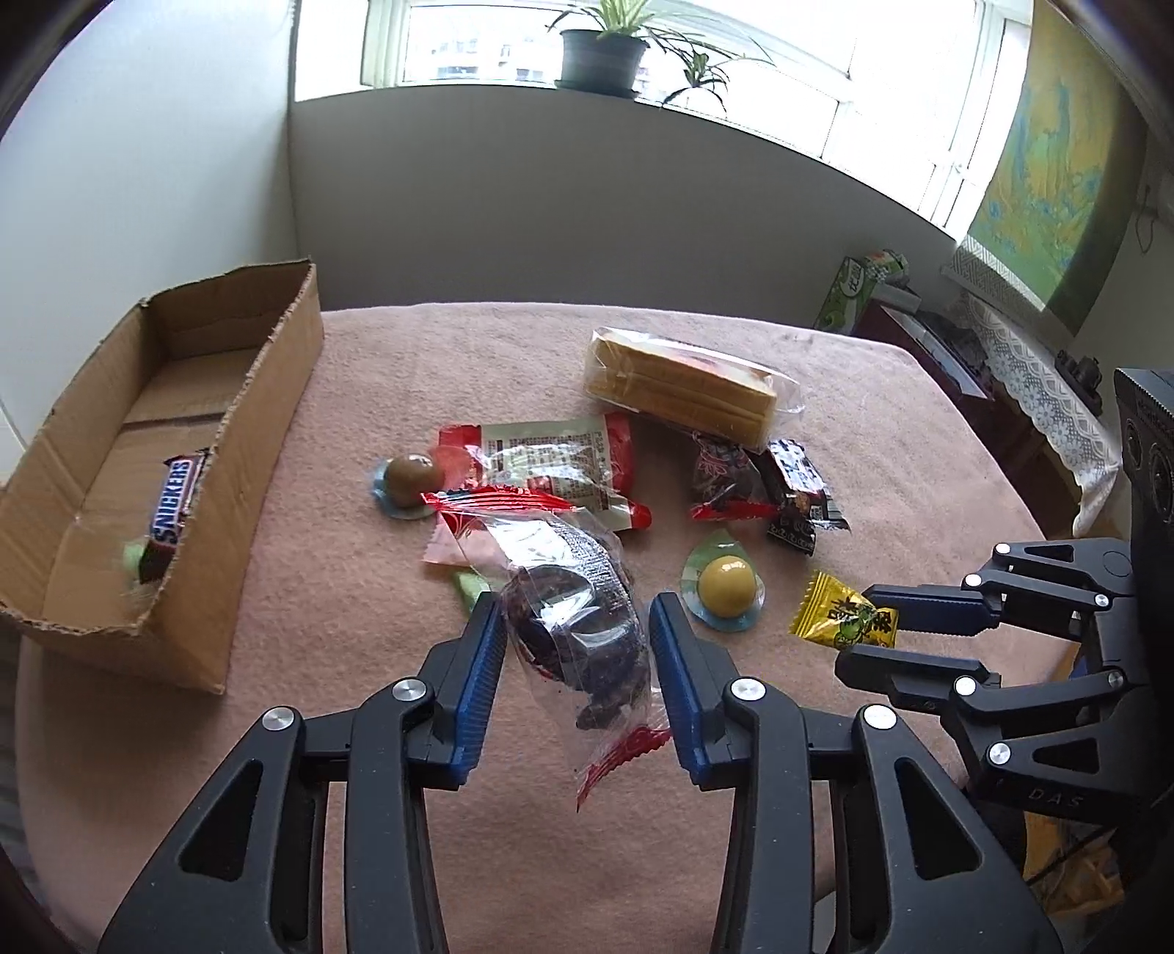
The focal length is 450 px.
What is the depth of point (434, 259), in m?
0.690
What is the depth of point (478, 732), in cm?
8.0
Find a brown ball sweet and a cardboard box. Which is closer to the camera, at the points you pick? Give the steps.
Brown ball sweet: pixel (409, 475), depth ≈ 20.0 cm
Cardboard box: pixel (210, 362), depth ≈ 24.5 cm
Depths: 20.0 < 24.5
Closer: brown ball sweet
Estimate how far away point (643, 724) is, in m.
0.107
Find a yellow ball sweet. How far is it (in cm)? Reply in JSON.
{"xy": [727, 584], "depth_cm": 18.5}
